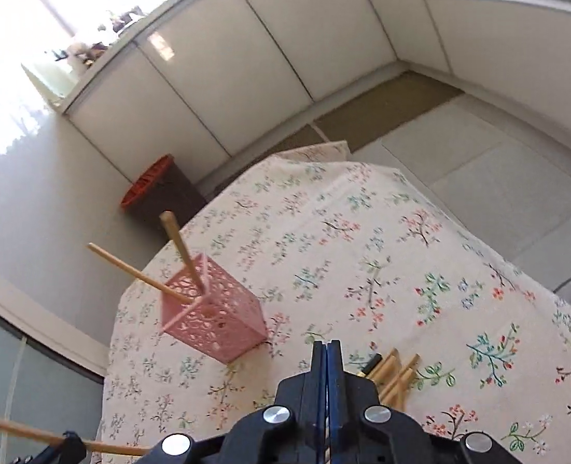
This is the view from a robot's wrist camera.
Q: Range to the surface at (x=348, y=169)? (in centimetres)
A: 47.1
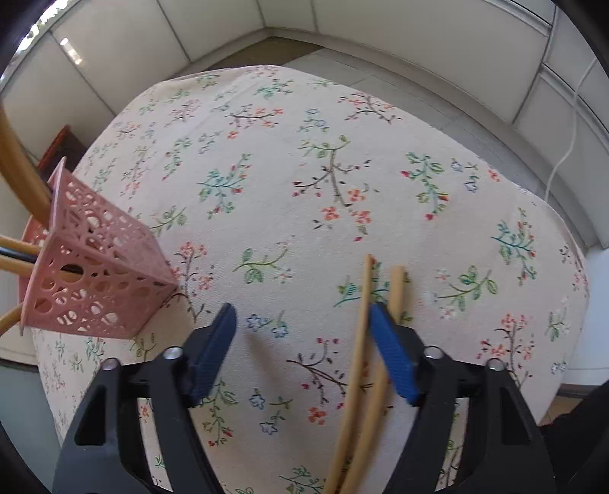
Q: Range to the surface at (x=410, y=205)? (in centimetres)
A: 13.5
